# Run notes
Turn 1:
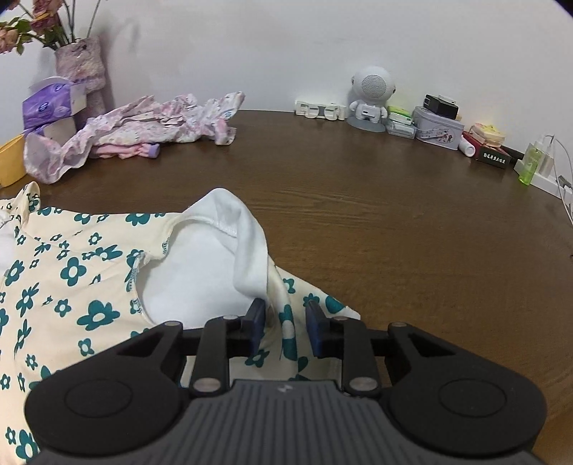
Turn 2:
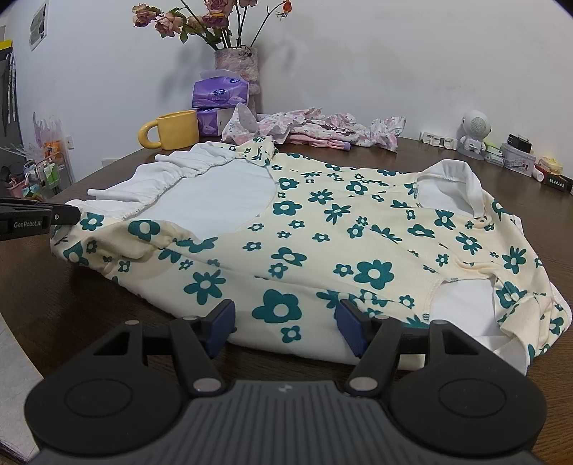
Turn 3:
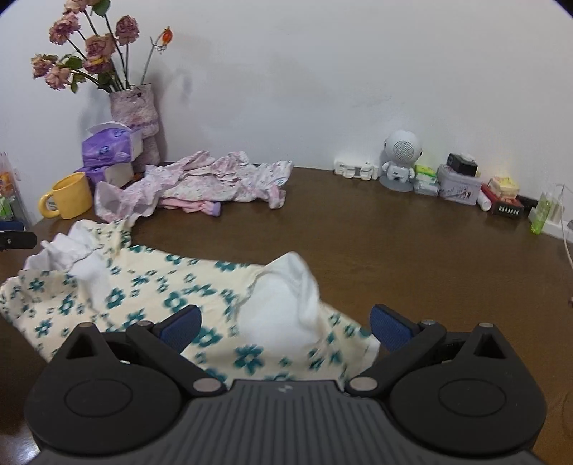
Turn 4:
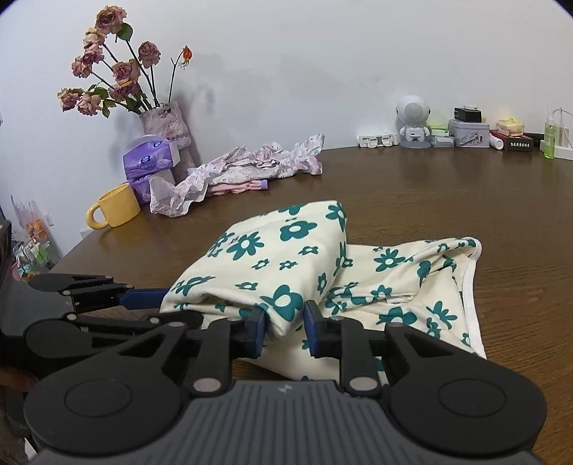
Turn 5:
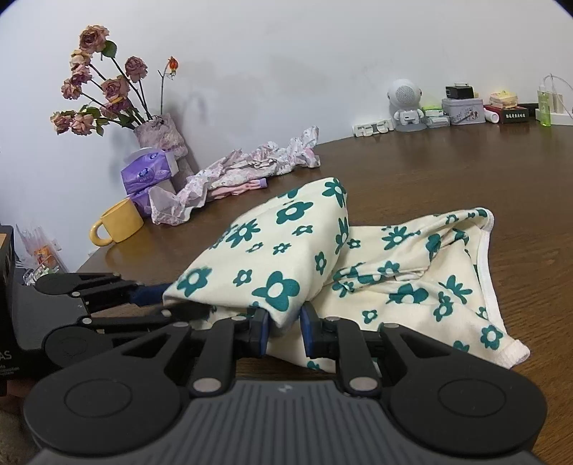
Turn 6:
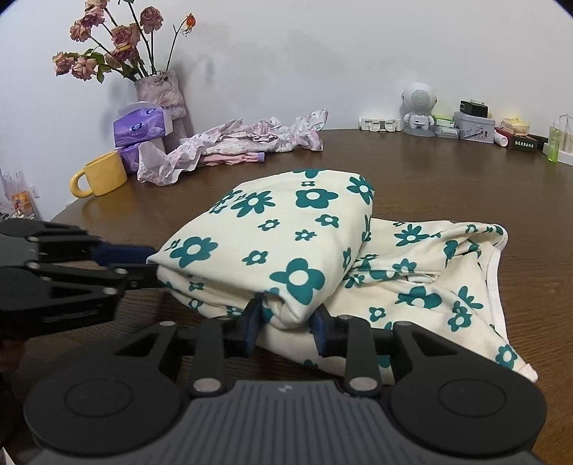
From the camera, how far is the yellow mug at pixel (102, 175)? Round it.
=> 47 cm.
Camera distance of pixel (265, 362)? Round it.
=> 15 cm.
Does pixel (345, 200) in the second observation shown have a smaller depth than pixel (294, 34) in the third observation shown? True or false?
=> True.
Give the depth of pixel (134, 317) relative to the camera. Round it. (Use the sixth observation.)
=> 19 cm.
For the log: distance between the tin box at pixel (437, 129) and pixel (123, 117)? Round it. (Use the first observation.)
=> 60 cm.
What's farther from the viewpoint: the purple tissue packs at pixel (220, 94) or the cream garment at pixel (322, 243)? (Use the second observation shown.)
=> The purple tissue packs.
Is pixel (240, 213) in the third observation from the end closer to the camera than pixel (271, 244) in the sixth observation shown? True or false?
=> False.
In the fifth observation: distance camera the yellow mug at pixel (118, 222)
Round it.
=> 54 cm.
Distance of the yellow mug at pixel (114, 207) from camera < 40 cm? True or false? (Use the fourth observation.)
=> False.
